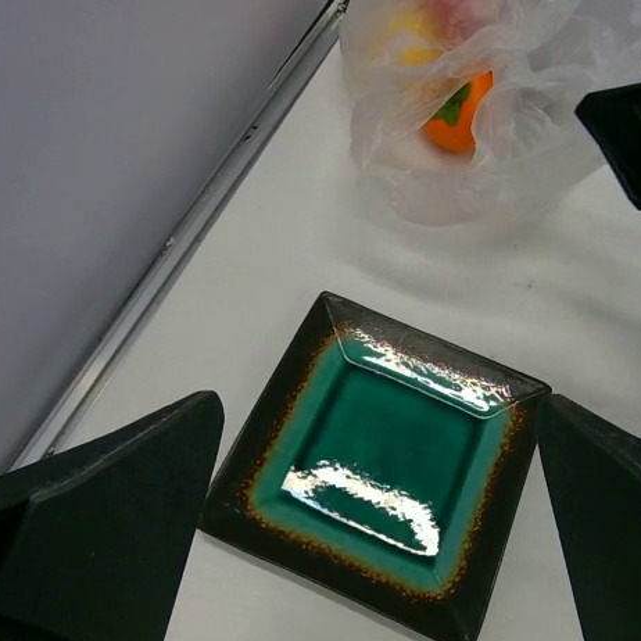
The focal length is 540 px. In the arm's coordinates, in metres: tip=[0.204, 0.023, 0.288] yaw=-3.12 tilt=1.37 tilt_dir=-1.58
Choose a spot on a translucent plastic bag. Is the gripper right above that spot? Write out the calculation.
Translucent plastic bag: pixel (412, 52)
Spot straight below the gripper: (336, 535)
Error right in the image ≈ 0.035 m
Error up in the image ≈ 0.368 m
Image right, in the arm's axes = (cos(yaw), sin(yaw)) = (cos(-3.12), sin(-3.12)) = (-1.000, -0.022)
Image up, in the arm's axes = (-sin(yaw), cos(yaw)) = (0.022, -1.000)
Move = error right · image right + error up · image up = 0.035 · (-1.000, -0.022) + 0.368 · (0.022, -1.000) = (-0.027, -0.369) m
Goal = tip + move = (0.204, 0.023) + (-0.027, -0.369) = (0.177, -0.346) m
Distance to move = √((-0.027)² + (-0.369)²) = 0.370 m
Lined up (within 0.02 m)? 0.370 ≥ 0.02, so no
